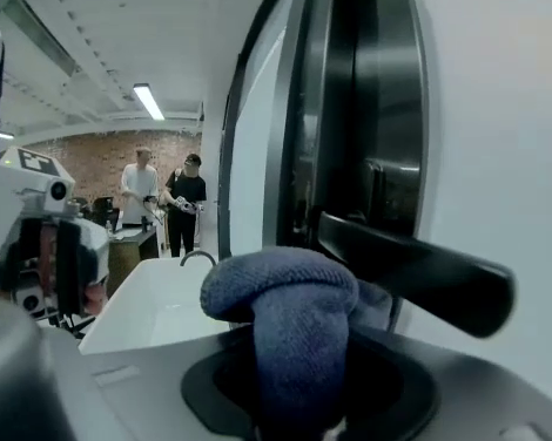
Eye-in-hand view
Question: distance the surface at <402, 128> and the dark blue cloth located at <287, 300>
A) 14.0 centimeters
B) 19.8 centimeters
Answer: A)

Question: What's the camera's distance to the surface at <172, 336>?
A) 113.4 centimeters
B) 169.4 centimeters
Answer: A)

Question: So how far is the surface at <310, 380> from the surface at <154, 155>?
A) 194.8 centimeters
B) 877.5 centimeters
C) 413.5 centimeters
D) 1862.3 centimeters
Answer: C)

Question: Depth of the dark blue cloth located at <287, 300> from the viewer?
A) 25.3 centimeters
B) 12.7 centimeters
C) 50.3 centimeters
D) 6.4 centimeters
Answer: D)

